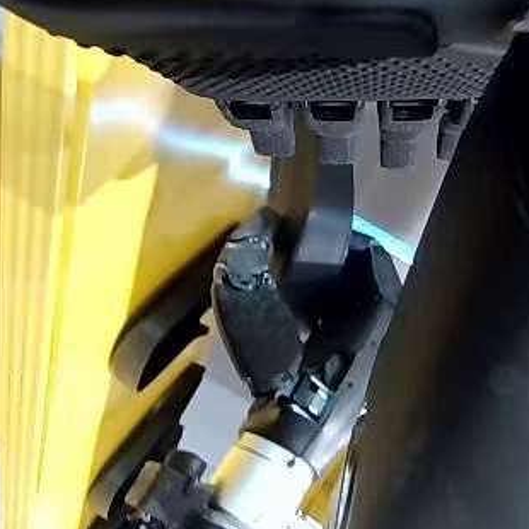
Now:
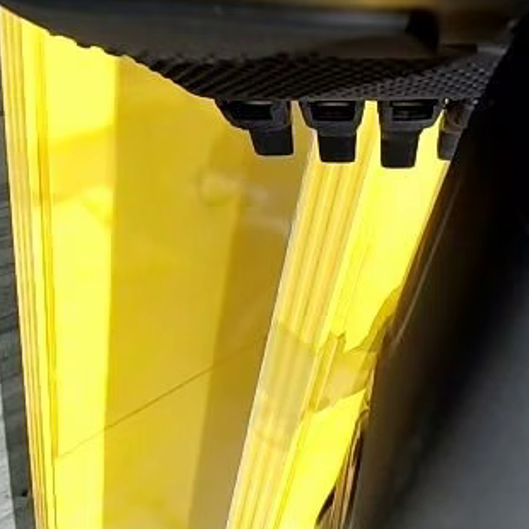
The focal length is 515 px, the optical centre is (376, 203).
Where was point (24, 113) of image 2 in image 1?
out of view
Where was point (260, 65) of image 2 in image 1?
on the gripper
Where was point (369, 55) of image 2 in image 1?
on the gripper
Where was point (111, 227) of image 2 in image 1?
out of view
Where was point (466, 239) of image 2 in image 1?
on the gripper
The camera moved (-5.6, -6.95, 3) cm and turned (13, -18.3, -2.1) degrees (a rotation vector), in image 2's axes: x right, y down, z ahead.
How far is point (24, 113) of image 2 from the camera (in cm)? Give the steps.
Match in image 1: out of view, so can't triangulate
Estimated depth ≈ 48.3 cm
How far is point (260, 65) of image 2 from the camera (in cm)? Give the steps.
Match in image 1: it moves with the camera, so can't triangulate
Estimated depth ≈ 7.5 cm
